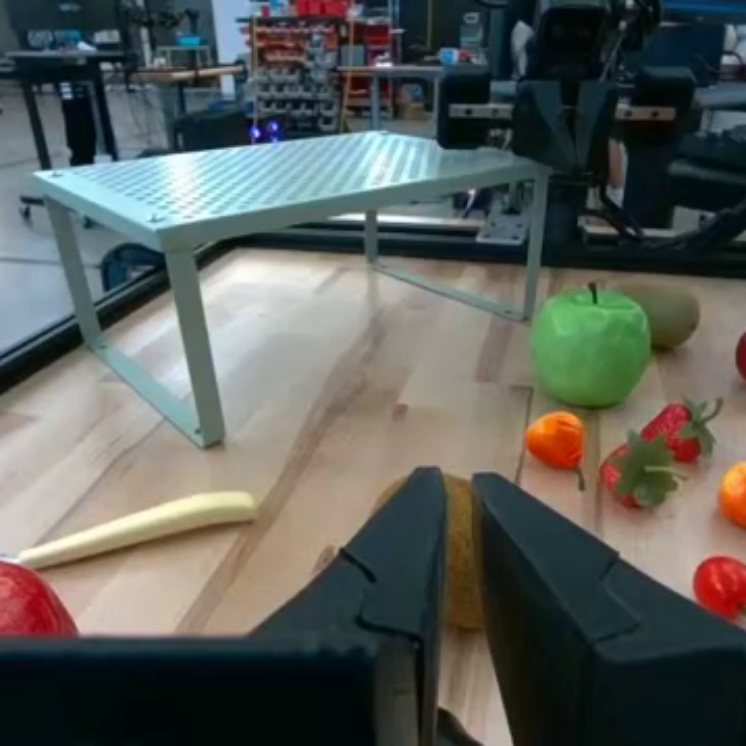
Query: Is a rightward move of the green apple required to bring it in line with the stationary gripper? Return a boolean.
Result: false
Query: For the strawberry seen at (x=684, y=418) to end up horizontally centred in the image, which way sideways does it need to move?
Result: left
